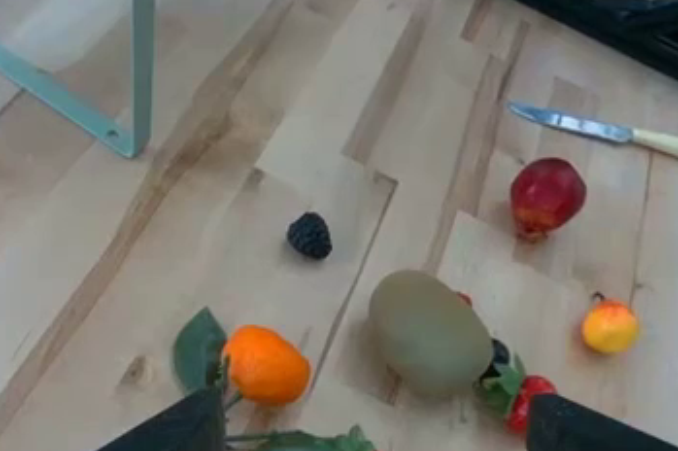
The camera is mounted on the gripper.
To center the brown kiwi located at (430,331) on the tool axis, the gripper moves 1.7 inches right and 2.5 inches down.
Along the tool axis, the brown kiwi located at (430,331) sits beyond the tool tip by 7.7 inches.
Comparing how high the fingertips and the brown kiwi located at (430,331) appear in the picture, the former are lower.
